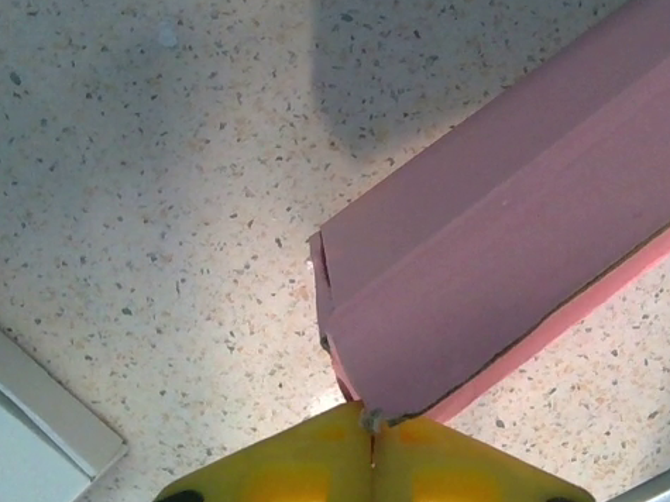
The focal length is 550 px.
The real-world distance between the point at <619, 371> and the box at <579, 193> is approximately 7 inches.
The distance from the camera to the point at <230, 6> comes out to 9 inches.
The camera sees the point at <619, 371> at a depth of 10 inches.
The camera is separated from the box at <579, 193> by 4 inches.
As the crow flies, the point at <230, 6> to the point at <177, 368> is 6 inches.
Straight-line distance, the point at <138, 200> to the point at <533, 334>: 7 inches.
